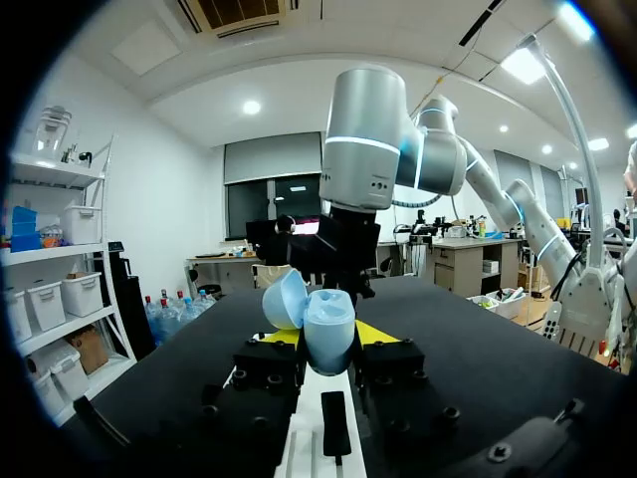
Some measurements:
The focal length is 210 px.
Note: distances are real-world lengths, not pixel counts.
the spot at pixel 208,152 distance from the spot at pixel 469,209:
14.0 feet
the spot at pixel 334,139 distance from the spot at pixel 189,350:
1.3 feet
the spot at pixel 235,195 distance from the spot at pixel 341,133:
10.3 feet
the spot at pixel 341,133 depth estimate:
0.7 feet
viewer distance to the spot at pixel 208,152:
9.0 feet
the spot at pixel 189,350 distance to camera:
0.9 feet
